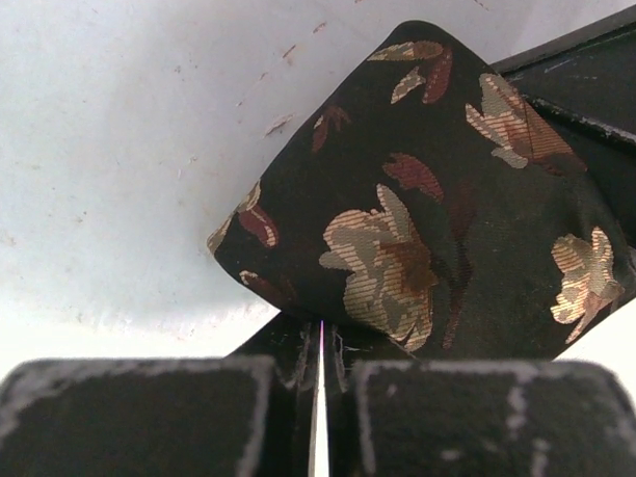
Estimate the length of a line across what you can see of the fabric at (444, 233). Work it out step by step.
Actual size ≈ 6.0 cm
Opposite edges: (358, 325), (547, 125)
Size in the image = sqrt((547 - 358)^2 + (325 - 125)^2) = 275 px
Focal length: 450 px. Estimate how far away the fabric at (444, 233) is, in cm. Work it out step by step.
Distance from the camera = focal length * actual size / size in the image = 450 * 6.0 / 275 = 9.8 cm
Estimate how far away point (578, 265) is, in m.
0.095
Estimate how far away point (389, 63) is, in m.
0.099
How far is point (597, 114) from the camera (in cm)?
10.8
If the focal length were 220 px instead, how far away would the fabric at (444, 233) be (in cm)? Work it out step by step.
Distance from the camera = focal length * actual size / size in the image = 220 * 6.0 / 275 = 4.8 cm
